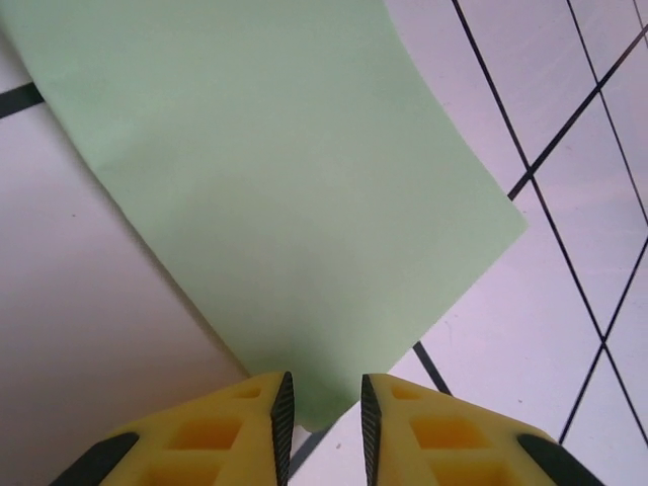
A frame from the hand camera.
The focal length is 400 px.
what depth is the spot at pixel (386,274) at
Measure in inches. 5 in
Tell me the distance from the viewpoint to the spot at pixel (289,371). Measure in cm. 9 cm
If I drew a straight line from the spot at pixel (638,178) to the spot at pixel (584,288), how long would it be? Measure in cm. 11 cm
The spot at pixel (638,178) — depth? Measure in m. 0.25 m
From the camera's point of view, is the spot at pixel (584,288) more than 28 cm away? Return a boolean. False
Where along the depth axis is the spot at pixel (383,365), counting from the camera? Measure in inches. 5 in
